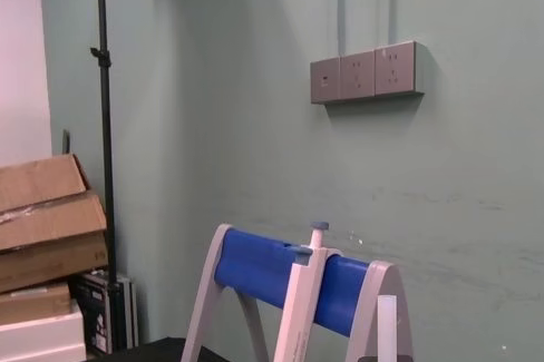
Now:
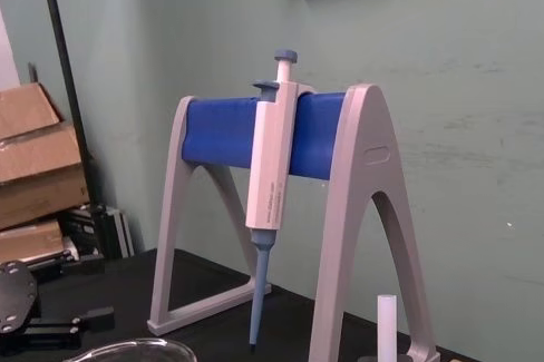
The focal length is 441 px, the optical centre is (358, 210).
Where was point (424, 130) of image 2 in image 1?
[429, 251]
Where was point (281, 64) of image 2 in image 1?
[314, 231]
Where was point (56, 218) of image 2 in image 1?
[66, 281]
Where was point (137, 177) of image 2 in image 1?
[152, 249]
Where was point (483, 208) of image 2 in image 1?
[480, 329]
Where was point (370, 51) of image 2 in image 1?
[385, 174]
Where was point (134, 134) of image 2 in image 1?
[155, 209]
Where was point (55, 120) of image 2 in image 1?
[82, 189]
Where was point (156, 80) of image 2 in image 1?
[183, 165]
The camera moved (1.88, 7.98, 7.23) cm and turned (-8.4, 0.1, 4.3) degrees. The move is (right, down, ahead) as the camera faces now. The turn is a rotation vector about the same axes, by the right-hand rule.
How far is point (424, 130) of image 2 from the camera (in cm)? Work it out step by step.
Match in image 1: (429, 251)
Lens distortion: small
Without the rotation = (429, 251) rotated by (8.4, -0.1, -4.3) degrees = (429, 181)
Disparity in y = 181 - 130 = 51 px
Pixels from centre = 181 - 210 = -29 px
Depth = (focal length * move down - pixels from centre * move ahead) / disparity = (441 * 7.98 - (-29) * 7.23) / 51 = (3519.18 - (-209.67)) / 51 = 3728.85 / 51 = 73.1 cm
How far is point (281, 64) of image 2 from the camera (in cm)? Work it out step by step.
Match in image 1: (314, 231)
Lens distortion: small
Without the rotation = (314, 231) rotated by (8.4, -0.1, -4.3) degrees = (312, 170)
Disparity in y = 170 - 64 = 106 px
Pixels from centre = 170 - 210 = -40 px
Depth = (focal length * move down - pixels from centre * move ahead) / disparity = (441 * 7.98 - (-40) * 7.23) / 106 = (3519.18 - (-289.2)) / 106 = 3808.38 / 106 = 35.9 cm
